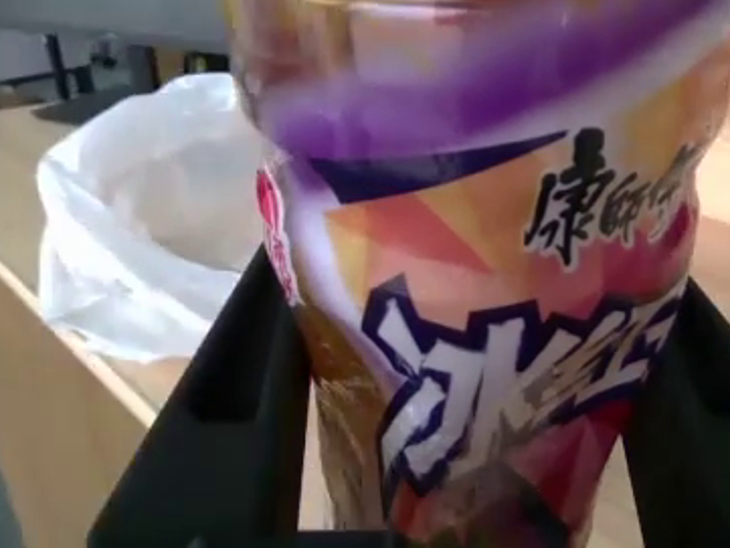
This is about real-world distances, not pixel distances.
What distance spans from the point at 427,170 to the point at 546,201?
0.041ft

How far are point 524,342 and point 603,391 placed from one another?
17 mm

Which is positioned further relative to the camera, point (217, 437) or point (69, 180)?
point (69, 180)

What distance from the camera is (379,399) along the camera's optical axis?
0.084m

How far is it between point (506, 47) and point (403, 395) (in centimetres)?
4.4

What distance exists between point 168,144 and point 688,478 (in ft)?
1.859

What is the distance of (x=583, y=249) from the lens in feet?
0.228

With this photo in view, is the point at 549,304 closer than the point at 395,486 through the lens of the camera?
Yes

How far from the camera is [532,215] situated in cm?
6.6

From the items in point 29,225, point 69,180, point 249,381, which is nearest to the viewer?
point 249,381

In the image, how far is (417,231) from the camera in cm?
6.8

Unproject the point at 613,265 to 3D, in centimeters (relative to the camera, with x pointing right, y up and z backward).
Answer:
(2.8, 0.1, -7.2)

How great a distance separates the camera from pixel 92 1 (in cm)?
99.7

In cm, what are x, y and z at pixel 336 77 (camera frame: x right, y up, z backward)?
(-0.3, 1.9, -6.3)

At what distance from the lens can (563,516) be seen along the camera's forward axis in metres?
0.098

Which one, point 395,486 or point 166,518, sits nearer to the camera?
point 166,518

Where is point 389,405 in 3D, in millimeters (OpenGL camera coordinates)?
(3, -17, -84)

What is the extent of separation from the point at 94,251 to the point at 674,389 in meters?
0.446

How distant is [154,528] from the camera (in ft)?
0.225

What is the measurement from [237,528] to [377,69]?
0.047 metres

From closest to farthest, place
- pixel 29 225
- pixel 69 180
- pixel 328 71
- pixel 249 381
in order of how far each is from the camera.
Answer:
pixel 328 71 < pixel 249 381 < pixel 69 180 < pixel 29 225

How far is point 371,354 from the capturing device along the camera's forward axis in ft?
0.265

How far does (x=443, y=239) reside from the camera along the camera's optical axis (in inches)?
2.68
